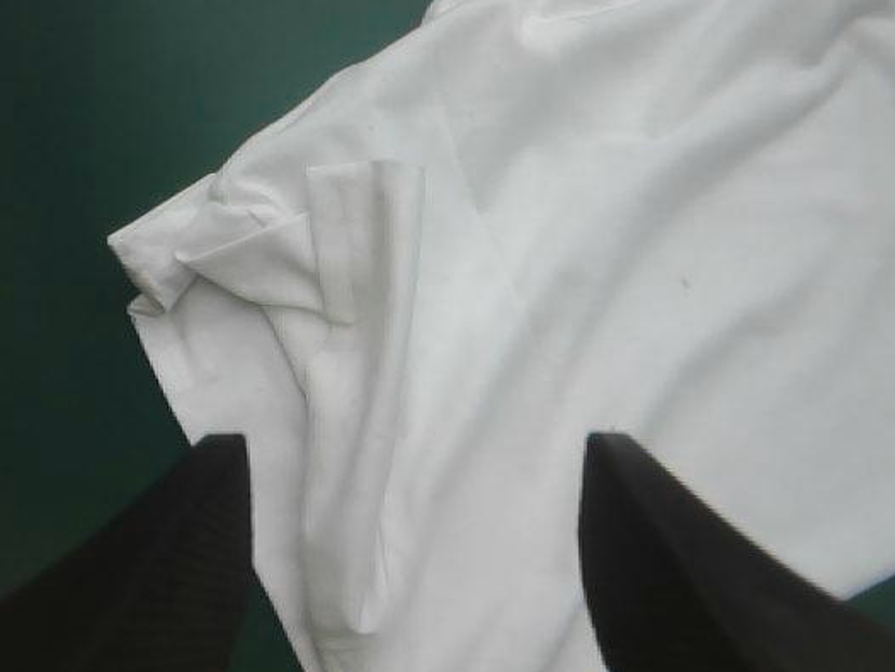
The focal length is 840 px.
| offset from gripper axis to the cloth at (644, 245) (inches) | 4.0 to the right, 1.9 down |
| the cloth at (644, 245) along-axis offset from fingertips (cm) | 25.0 |
